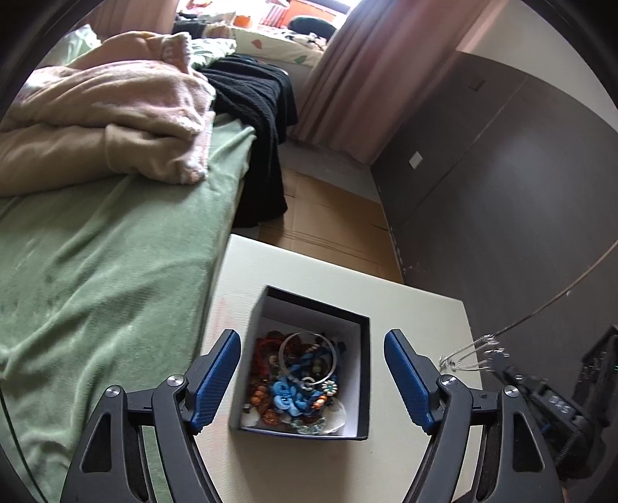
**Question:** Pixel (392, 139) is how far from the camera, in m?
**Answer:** 1.370 m.

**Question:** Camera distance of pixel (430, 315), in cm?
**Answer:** Estimated at 33.9 cm.

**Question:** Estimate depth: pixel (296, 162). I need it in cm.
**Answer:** Around 124.7 cm.

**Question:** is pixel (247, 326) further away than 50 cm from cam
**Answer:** no

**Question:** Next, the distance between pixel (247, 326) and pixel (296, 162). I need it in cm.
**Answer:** Straight line: 122.0 cm.

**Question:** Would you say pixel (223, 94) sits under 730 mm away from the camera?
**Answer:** yes

